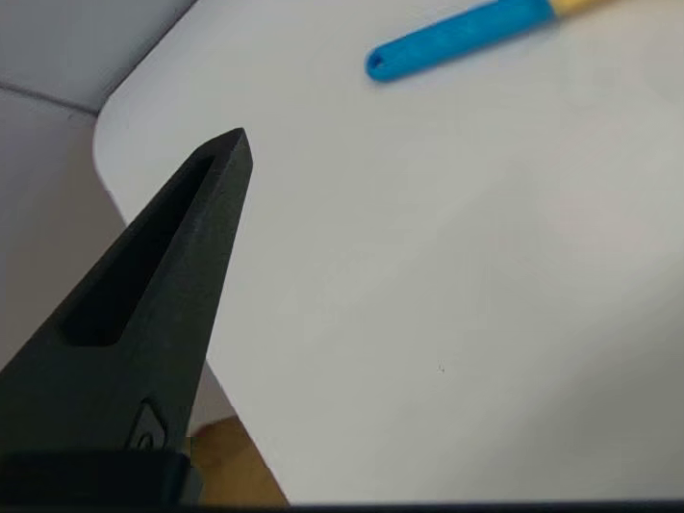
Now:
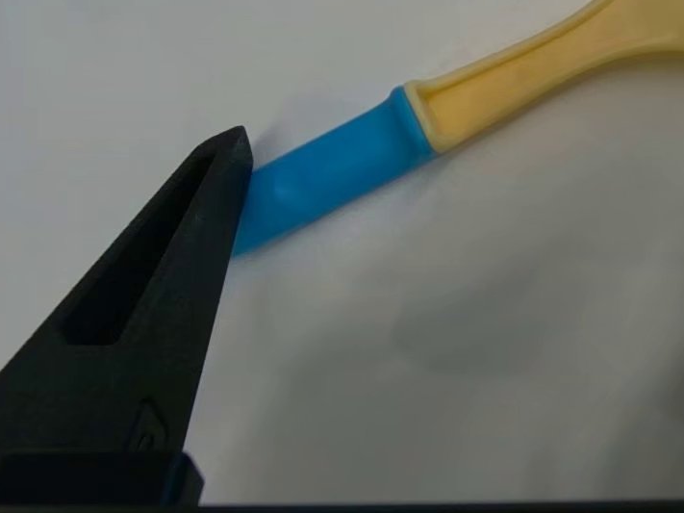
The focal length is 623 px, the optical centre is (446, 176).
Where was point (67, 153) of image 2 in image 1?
[360, 23]
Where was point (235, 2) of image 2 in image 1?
out of view
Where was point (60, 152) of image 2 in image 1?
[356, 22]
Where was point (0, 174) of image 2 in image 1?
[324, 31]
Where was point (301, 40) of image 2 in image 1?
out of view
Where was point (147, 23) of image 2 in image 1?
out of view
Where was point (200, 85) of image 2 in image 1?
out of view
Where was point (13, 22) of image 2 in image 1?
out of view
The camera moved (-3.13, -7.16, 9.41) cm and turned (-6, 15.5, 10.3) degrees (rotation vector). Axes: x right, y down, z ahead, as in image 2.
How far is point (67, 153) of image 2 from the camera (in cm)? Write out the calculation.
In image 1: (360, 23)
Lens distortion: small
Without the rotation = (360, 23) rotated by (6, -15.5, -10.3) degrees = (135, -28)
Shift in y = -28 − 153 = -181 px
Pixels from centre = -28 − 176 = -204 px
Depth = (focal length × move down − pixels from centre × move ahead) ÷ shift = (623 × (-7.16) − (-204) × 9.41) ÷ (-181) = (-4460.68 − (-1919.64)) ÷ (-181) = -2541.04 ÷ (-181) = 14.0 cm
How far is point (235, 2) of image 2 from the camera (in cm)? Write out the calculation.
In image 1: out of view, so can't triangulate
Estimated depth ≈ 13.6 cm
